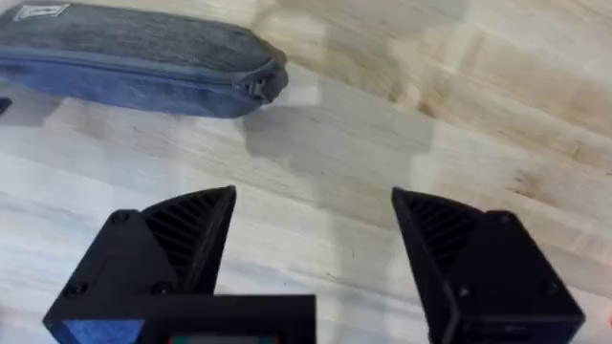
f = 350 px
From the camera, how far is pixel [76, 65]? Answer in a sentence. The camera sees pixel [76, 65] at a depth of 26.4 cm.
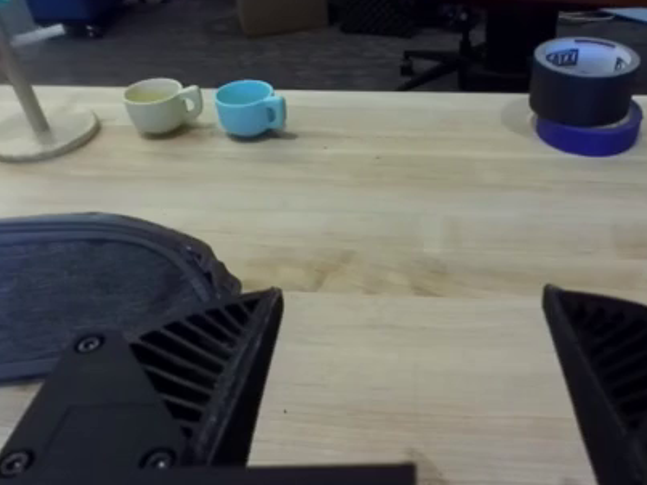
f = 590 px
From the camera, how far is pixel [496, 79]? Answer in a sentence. The camera sees pixel [496, 79] at a depth of 142.8 cm.
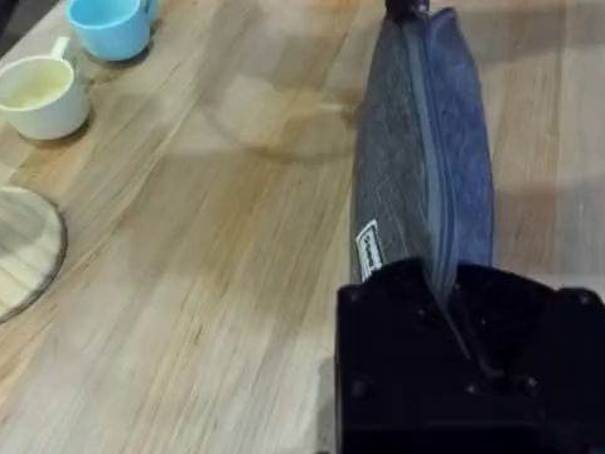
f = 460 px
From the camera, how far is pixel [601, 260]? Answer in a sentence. The camera sees pixel [601, 260] at a depth of 27.8 cm.
